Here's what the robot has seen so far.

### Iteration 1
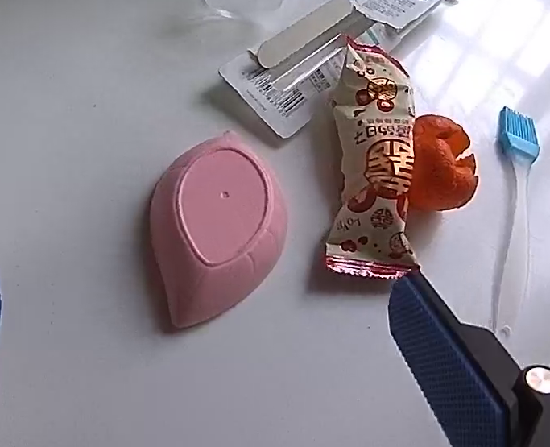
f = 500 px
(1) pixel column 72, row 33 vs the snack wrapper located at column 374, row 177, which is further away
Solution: Pixel column 72, row 33 sits farther back.
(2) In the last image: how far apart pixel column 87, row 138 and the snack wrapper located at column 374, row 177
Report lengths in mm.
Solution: They're about 141 mm apart.
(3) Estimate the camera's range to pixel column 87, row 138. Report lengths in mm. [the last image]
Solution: Maybe 231 mm.

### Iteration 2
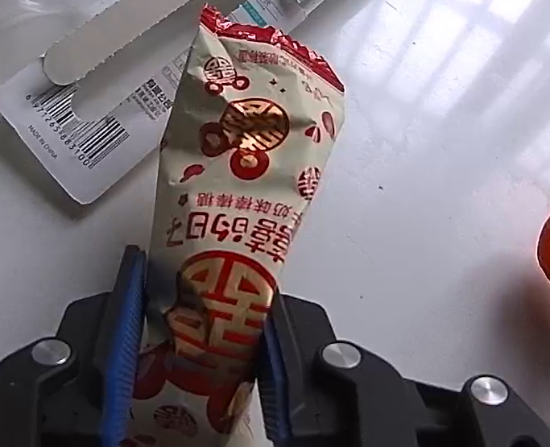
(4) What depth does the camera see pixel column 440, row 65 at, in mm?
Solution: Depth: 201 mm.
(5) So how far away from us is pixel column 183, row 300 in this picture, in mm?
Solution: 100 mm.
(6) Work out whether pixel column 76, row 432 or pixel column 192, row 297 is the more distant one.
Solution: The farther one is pixel column 192, row 297.
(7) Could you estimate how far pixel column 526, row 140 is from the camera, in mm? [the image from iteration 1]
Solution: About 286 mm.
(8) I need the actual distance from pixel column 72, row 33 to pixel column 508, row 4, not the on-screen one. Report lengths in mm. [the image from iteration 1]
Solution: It's about 353 mm.
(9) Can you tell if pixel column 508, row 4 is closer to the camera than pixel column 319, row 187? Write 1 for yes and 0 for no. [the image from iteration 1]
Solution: 0
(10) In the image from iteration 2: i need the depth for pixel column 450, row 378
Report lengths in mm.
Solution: 153 mm.
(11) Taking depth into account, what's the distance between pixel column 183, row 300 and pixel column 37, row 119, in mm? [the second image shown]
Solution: Around 86 mm.
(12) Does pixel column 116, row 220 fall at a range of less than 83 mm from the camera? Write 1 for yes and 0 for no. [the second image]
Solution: 0
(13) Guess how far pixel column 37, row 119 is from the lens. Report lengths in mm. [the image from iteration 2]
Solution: The depth is 143 mm.
